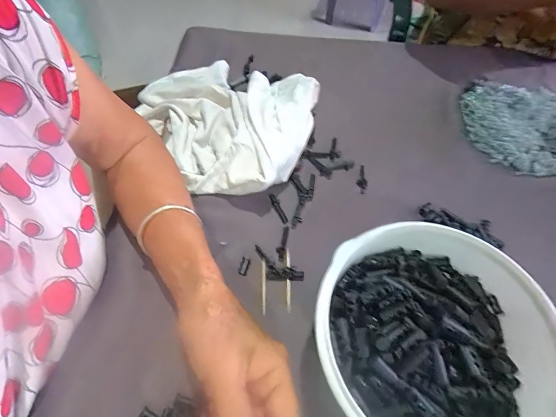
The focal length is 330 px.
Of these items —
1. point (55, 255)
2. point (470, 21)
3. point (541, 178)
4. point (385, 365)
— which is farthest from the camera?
point (470, 21)

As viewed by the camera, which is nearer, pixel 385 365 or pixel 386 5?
pixel 385 365

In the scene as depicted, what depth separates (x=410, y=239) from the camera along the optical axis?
277mm

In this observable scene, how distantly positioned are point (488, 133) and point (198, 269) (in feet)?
1.237

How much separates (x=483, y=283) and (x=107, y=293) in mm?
324

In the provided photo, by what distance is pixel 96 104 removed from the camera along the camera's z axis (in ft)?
0.916

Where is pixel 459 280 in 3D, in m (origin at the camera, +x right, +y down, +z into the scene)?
(0.147, 0.058, 0.269)

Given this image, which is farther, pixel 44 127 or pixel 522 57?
pixel 522 57

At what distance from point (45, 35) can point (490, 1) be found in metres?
0.503

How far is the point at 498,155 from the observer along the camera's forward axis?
1.277 ft

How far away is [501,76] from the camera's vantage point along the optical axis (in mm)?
482

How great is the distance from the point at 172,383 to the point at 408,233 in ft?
0.734

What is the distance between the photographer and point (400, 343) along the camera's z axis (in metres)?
0.220

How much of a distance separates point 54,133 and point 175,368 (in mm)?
199

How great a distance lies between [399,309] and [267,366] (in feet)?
0.327

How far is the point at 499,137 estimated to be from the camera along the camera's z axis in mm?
398

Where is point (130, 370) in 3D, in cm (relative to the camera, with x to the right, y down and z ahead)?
(-11.8, 12.9, 26.4)

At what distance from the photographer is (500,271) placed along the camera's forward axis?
0.836 feet

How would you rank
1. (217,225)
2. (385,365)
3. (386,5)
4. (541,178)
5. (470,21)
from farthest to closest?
(386,5)
(470,21)
(541,178)
(217,225)
(385,365)

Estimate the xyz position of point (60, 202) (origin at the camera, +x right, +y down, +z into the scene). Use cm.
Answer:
(-16.1, -0.5, 24.4)

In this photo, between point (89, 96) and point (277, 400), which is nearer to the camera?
point (277, 400)

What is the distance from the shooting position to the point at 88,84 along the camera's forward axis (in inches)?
10.65

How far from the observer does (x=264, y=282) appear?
0.312 metres
